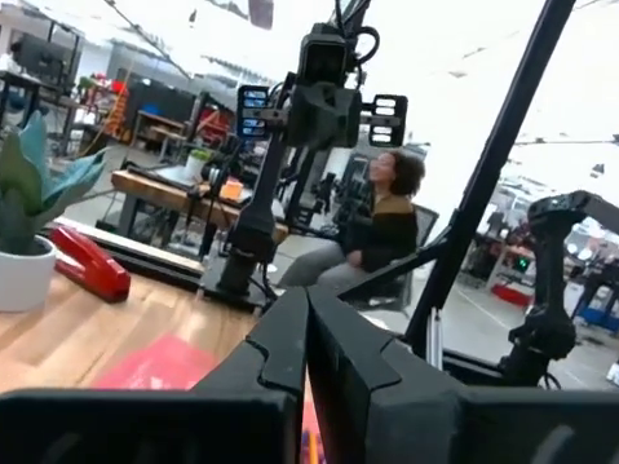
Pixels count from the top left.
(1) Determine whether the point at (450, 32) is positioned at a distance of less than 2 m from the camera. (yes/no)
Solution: no
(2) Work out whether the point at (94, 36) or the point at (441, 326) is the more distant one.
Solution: the point at (94, 36)
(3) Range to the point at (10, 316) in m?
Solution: around 0.47 m
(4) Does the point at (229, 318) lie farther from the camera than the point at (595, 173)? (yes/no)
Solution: no
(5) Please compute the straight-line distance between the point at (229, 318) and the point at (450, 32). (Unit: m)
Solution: around 4.66 m
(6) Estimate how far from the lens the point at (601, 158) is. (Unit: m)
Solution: around 4.72 m
